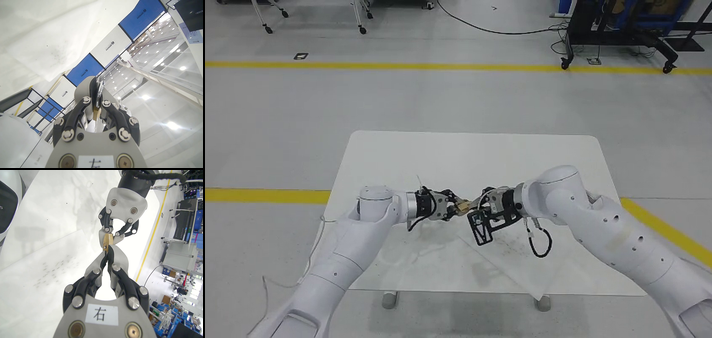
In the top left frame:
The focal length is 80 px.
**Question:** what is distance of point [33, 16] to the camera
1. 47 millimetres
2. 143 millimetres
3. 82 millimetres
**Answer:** 3.

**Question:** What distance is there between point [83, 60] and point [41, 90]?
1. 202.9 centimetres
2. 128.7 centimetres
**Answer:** 1.

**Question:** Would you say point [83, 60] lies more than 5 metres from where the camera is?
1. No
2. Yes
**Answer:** 1.

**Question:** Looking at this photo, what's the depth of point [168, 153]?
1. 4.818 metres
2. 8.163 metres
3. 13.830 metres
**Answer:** 1.

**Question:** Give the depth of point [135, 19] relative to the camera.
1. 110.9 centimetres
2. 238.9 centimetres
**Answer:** 2.

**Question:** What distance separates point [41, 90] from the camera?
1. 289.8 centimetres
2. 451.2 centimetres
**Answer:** 1.

